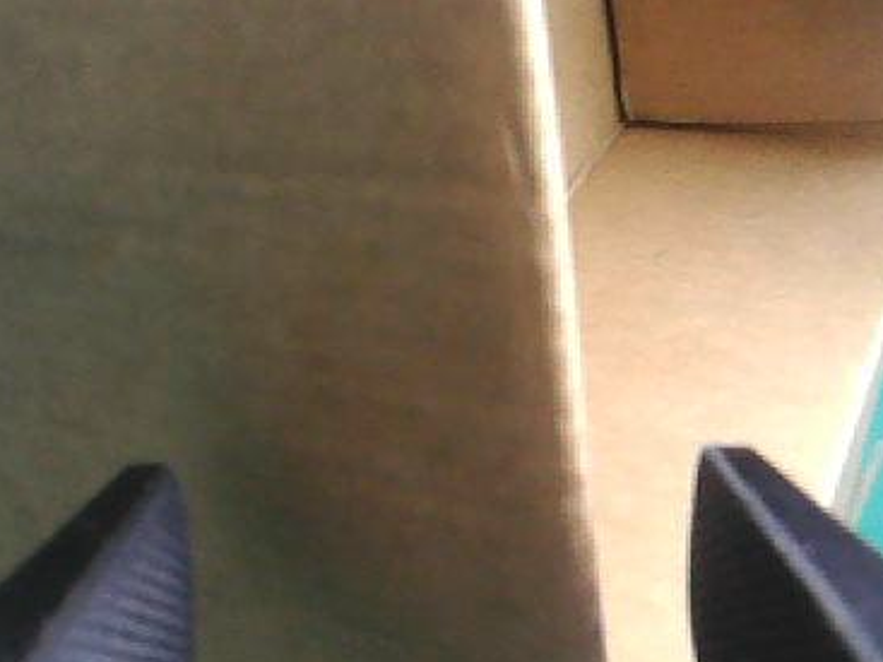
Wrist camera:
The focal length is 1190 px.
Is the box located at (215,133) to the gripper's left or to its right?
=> left
